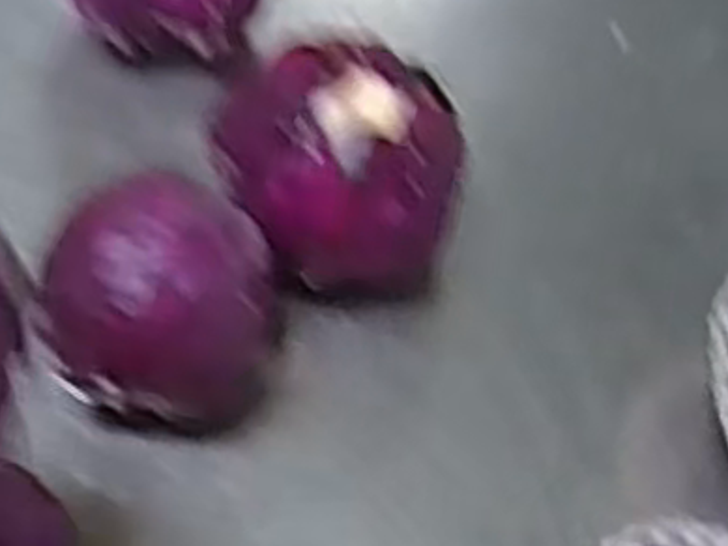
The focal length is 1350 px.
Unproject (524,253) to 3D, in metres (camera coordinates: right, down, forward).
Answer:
(0.078, -0.010, 0.665)

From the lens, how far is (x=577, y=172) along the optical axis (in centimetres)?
70.1

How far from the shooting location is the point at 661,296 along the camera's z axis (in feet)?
2.172

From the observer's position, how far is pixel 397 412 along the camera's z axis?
60.3 centimetres

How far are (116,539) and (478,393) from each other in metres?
0.171

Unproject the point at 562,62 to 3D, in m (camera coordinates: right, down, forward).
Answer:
(0.107, -0.114, 0.734)

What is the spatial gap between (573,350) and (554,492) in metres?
0.071

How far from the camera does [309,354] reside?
0.613 meters

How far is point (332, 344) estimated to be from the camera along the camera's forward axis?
2.020ft

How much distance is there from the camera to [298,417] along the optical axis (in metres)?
0.594

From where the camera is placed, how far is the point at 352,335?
0.620 meters

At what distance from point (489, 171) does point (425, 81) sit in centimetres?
9.3

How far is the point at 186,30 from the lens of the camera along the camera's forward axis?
2.113ft

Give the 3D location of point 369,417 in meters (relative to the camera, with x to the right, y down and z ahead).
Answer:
(0.002, 0.063, 0.598)

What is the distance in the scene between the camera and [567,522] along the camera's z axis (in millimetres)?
598

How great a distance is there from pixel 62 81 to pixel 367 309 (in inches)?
7.75
